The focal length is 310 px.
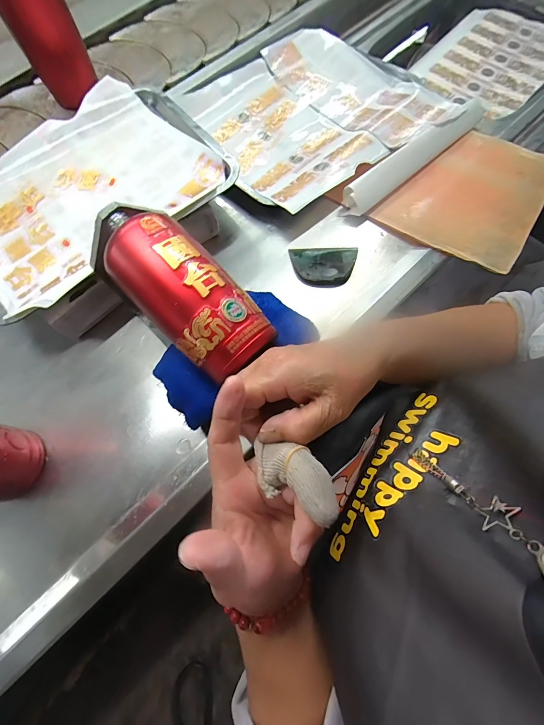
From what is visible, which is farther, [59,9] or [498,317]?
[59,9]

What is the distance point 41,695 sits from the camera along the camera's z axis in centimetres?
41.4

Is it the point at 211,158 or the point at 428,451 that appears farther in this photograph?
the point at 211,158

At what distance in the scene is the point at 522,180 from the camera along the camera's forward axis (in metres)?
0.429

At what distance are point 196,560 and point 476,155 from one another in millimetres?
588

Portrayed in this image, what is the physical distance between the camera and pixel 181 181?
418 millimetres

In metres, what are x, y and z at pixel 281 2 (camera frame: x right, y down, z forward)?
(0.019, -0.682, 0.589)

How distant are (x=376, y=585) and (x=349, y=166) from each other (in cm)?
48.0

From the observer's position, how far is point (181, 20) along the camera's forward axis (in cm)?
58.3

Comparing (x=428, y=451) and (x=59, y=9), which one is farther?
(x=59, y=9)

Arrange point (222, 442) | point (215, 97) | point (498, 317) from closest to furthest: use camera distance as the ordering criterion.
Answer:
1. point (222, 442)
2. point (498, 317)
3. point (215, 97)

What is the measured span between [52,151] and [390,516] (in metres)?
0.601

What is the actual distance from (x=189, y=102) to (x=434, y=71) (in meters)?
0.470

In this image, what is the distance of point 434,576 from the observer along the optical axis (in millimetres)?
159

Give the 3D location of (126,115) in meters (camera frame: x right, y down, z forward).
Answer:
(-0.215, -0.364, 0.459)

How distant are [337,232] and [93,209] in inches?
12.87

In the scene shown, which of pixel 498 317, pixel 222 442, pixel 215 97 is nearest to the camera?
pixel 222 442

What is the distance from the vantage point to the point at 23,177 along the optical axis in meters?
0.426

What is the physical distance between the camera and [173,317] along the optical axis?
276mm

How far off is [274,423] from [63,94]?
0.635 m

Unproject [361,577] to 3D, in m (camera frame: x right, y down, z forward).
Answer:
(0.057, 0.136, 0.196)

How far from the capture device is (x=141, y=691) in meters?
0.414

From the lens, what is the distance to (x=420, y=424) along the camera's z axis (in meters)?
0.249
